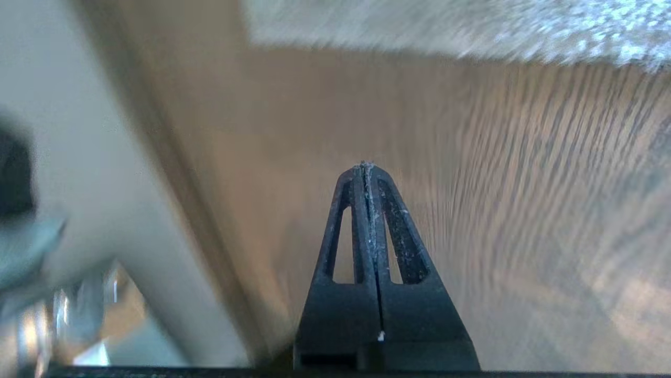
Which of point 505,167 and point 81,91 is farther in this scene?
point 81,91

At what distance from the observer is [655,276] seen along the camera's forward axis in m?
0.204

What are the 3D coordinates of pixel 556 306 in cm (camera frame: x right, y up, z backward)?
(17.4, -9.2, -26.4)

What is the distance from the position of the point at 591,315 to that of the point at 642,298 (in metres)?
0.040

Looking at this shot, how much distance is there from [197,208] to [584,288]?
0.784 meters

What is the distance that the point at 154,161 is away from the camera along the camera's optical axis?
721mm

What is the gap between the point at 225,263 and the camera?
0.936 m

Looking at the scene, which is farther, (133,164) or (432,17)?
(133,164)

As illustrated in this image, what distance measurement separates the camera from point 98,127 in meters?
0.631

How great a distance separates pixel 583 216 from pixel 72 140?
2.496ft

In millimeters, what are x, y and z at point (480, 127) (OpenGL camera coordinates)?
(100, 44, -236)

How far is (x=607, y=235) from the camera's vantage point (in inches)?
8.33

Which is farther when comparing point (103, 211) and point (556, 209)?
point (103, 211)

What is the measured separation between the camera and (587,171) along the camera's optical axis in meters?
0.202

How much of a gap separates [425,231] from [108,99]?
632mm

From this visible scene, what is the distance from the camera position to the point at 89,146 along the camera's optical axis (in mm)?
630

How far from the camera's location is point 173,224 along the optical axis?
0.797 metres

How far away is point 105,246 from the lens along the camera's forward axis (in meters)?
0.708

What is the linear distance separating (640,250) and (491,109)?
123mm

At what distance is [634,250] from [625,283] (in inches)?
1.11

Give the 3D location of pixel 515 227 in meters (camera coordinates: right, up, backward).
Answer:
(0.135, -0.028, -0.256)
